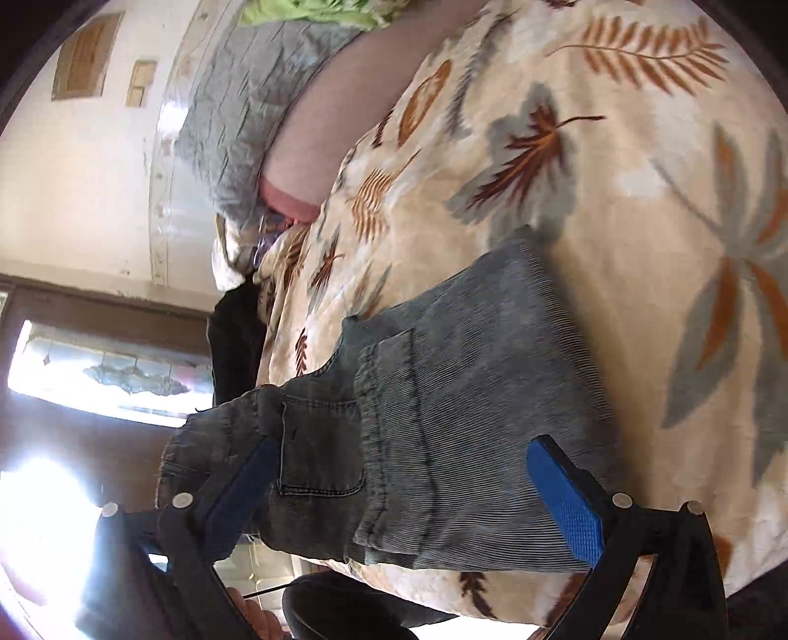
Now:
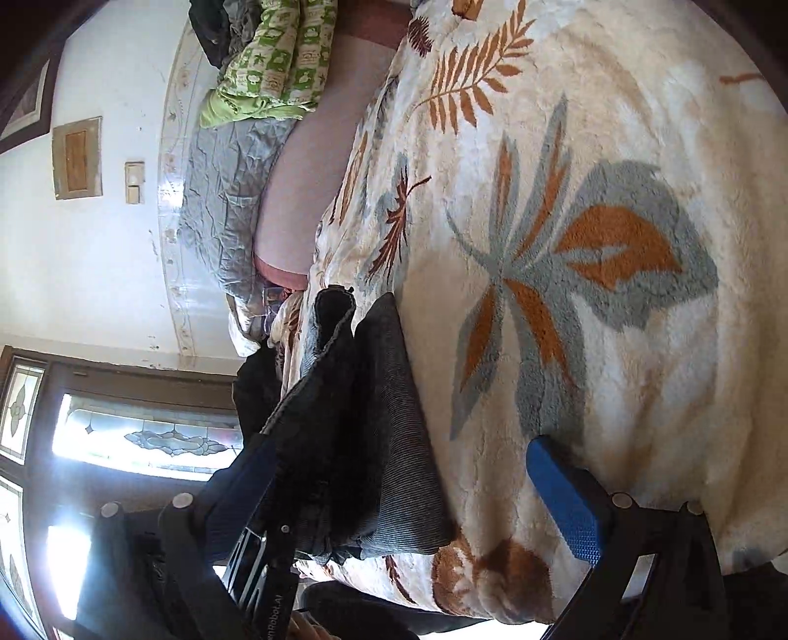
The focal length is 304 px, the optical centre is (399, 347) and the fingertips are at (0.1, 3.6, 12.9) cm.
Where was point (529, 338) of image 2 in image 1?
[770, 326]
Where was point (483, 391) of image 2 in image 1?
[724, 372]
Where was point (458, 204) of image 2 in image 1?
[669, 158]
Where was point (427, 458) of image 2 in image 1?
[610, 445]
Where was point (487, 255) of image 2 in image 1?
[720, 226]
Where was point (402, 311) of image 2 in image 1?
[562, 250]
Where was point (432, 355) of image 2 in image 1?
[630, 315]
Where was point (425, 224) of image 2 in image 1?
[605, 161]
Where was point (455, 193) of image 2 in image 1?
[661, 146]
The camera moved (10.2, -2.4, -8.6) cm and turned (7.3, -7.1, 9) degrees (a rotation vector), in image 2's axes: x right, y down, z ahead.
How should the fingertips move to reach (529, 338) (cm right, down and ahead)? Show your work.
Match in image 1: (770, 326)
Lens distortion: too large to triangulate
Depth ~ 11.6 cm
Right of the camera ~ 5.3 cm
Down from the camera ~ -0.4 cm
From the fingertips = (right, down, depth) - fingertips = (5.3, -0.4, 11.6) - (0.1, 3.6, 12.9) = (5.2, -4.0, -1.3) cm
Would closing now pinch that exact spot? no
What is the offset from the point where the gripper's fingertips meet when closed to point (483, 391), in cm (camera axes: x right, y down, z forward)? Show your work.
Match in image 1: (724, 372)
Lens distortion: too large to triangulate
Depth ~ 13.7 cm
Right of the camera ~ 3.9 cm
Down from the camera ~ 2.1 cm
From the fingertips = (right, down, depth) - fingertips = (3.9, 2.1, 13.7) - (0.1, 3.6, 12.9) = (3.8, -1.5, 0.8) cm
Would closing now pinch that exact spot? maybe
